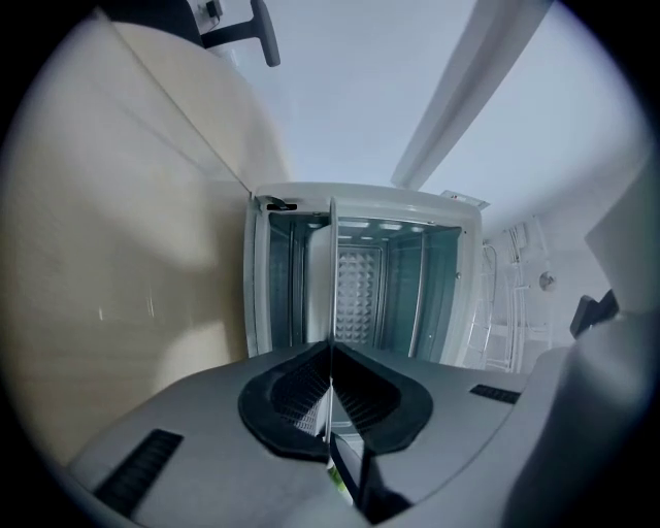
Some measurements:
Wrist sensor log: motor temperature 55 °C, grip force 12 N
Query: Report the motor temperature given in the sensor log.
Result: 55 °C
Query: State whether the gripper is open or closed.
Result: The gripper is closed on a thin flat item.
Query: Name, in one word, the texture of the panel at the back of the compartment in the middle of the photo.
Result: Dimpled
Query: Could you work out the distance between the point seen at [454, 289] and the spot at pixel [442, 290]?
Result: It comes to 1.8 centimetres.
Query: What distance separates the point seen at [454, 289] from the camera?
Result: Close to 15.8 centimetres.
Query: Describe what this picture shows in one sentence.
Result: A wide-angle view shows a gripper with black fingers holding a thin flat panel in front of an open, white-framed compartment with a teal-tinted interior.
